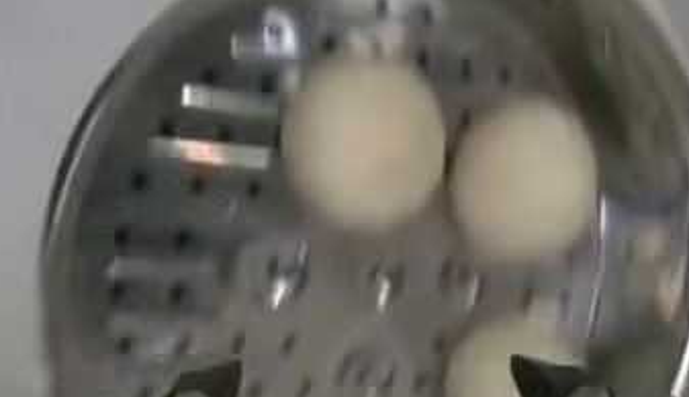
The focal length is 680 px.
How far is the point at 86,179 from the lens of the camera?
264 millimetres

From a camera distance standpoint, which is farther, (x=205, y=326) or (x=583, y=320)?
(x=583, y=320)

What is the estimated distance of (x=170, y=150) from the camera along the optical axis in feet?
0.93

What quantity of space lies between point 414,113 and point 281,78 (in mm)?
63

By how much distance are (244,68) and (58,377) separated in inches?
5.83

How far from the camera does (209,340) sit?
0.980ft

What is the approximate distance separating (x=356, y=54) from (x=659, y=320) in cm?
20.3

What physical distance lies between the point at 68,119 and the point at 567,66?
0.939 ft

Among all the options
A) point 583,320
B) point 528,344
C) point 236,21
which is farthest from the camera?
point 583,320

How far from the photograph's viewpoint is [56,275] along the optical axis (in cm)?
25.9

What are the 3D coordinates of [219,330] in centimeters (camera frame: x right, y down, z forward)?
(-5.6, 5.9, 30.0)

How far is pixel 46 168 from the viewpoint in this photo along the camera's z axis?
40.2 cm

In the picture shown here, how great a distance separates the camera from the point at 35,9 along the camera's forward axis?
39.6 centimetres

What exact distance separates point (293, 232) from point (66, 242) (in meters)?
0.10

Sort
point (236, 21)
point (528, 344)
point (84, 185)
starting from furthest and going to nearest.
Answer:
point (528, 344)
point (236, 21)
point (84, 185)

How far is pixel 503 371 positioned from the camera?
31.7 cm

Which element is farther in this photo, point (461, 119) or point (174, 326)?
point (461, 119)

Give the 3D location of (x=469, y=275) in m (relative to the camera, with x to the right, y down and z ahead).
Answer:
(0.064, 0.040, 0.347)

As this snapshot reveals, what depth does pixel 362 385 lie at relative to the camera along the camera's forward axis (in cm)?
33.0

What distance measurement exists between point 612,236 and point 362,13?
0.588 feet

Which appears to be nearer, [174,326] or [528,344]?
[174,326]

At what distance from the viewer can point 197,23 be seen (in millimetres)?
279

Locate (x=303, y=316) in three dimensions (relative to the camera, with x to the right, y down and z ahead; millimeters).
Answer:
(-19, 55, 315)
